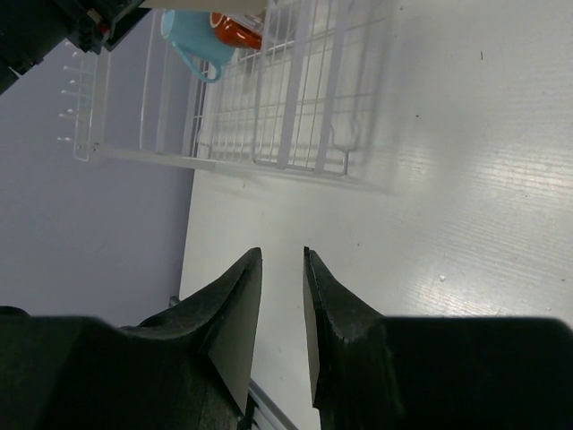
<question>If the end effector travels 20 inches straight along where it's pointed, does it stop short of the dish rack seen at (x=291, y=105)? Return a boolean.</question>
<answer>False</answer>
